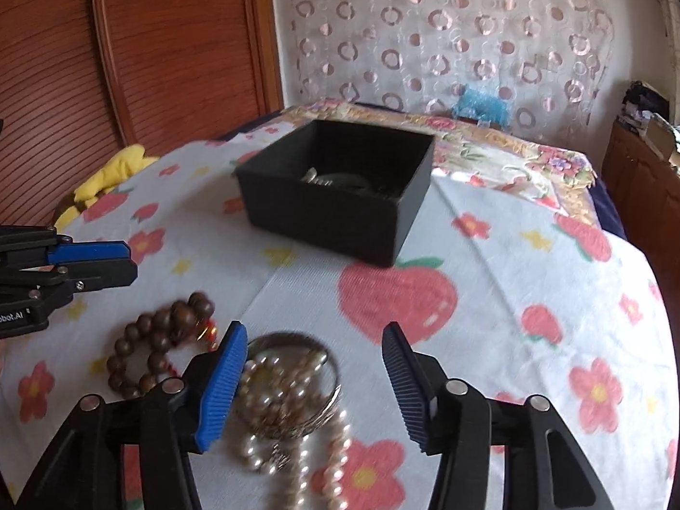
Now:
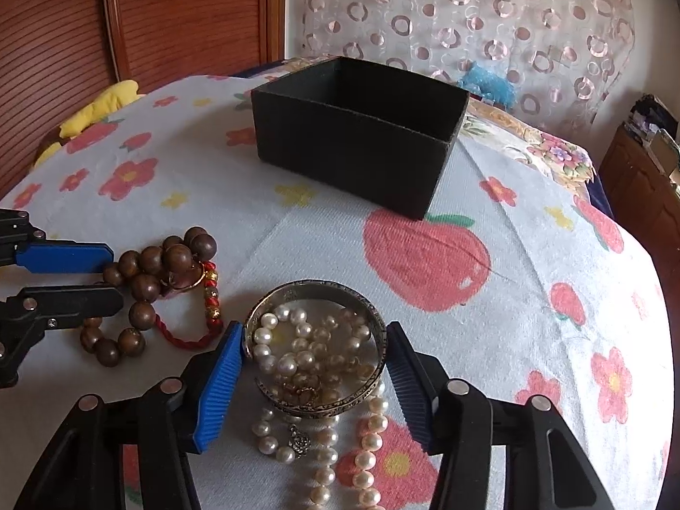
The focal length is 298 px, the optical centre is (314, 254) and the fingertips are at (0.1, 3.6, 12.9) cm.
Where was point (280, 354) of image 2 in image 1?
[258, 391]
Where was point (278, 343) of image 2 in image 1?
[256, 383]
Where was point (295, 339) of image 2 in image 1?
[270, 379]
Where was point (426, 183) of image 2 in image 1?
[387, 235]
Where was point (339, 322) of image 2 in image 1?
[305, 364]
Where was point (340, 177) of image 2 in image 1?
[317, 237]
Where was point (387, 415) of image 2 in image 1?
[350, 436]
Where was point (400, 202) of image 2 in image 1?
[369, 255]
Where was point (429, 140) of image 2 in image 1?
[384, 201]
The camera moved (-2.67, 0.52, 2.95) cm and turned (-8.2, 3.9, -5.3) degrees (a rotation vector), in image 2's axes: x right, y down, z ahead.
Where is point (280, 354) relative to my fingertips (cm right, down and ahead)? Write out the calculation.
Same point in image 1: (258, 391)
Lens distortion: too large to triangulate
Estimated depth ~ 11.4 cm
Right of the camera ~ -1.4 cm
Down from the camera ~ 4.0 cm
From the fingertips = (right, down, depth) - fingertips = (-1.4, 4.0, 11.4) - (0.1, 3.6, 12.9) = (-1.5, 0.4, -1.5) cm
If I closed now, would that point be between the fingertips? yes
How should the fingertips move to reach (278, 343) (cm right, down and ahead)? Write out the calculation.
Same point in image 1: (256, 383)
Lens distortion: too large to triangulate
Estimated depth ~ 11.8 cm
Right of the camera = (x - centre x) * depth / focal length = (278 - 314) * 11.8 / 298 = -1.4 cm
Down from the camera = (y - centre y) * depth / focal length = (343 - 254) * 11.8 / 298 = 3.5 cm
From the fingertips = (right, down, depth) - fingertips = (-1.4, 3.5, 11.8) - (0.1, 3.6, 12.9) = (-1.5, -0.1, -1.1) cm
If I closed now, would that point be between the fingertips? yes
